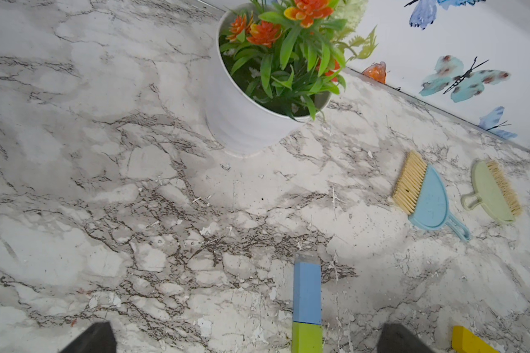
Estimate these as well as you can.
### Compute the up-down displacement of the potted plant from the gripper's pointing axis in the gripper frame.
A: down by 0.078 m B: up by 0.078 m
B

### Which way should the end effector shift to line up with the matte lime-green block at 308,332, left or right?
A: left B: right
B

### How should I move, left or right, to get my gripper in line with the potted plant?
A: right B: left
A

### Work out how far the gripper fingertips are from the blue block at 305,270.
A: 0.347 m B: 0.244 m
B

### After going 0.1 m forward, am I still short of the potted plant?
A: Yes B: No
A

